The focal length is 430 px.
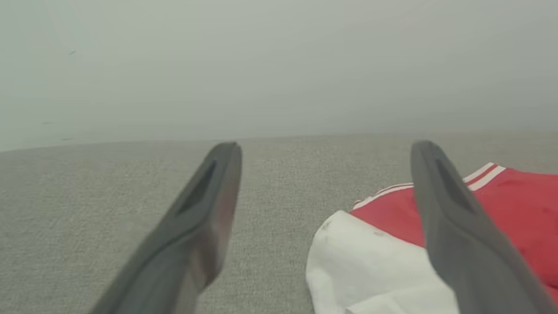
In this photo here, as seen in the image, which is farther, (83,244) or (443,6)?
(443,6)

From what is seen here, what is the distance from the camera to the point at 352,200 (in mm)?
357

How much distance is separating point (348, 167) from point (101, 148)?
0.856ft

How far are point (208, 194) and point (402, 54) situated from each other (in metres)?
0.590

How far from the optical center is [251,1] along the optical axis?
0.584m

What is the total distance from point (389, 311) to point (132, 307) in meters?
0.176

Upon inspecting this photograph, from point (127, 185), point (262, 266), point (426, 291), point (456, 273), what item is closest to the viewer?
point (456, 273)

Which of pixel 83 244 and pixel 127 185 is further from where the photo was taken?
pixel 127 185

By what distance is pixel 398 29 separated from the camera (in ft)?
1.970

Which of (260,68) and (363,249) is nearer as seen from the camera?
(363,249)

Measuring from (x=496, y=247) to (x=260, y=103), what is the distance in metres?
0.605

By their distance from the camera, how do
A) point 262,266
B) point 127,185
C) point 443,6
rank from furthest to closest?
point 443,6, point 127,185, point 262,266

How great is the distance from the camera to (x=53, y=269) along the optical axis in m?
0.313

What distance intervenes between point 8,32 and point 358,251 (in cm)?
59.1

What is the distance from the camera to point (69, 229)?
35.1 centimetres

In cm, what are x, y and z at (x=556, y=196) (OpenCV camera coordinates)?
(22.0, 3.3, 31.7)

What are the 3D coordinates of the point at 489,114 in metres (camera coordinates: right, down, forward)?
(0.349, -0.070, 0.673)

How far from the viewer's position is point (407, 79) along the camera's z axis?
2.104 feet

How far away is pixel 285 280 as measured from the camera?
0.288 meters

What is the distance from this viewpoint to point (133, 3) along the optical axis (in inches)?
23.19

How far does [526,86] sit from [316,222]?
0.513 m

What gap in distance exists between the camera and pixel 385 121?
0.678 m

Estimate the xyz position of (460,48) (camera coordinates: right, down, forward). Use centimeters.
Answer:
(27.5, -16.5, 61.5)
